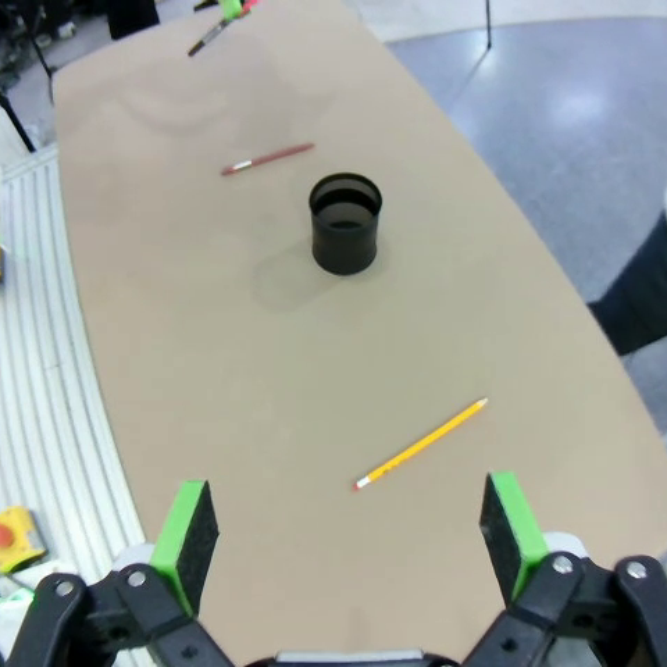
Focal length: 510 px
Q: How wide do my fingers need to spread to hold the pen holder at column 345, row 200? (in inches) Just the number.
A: 2.8
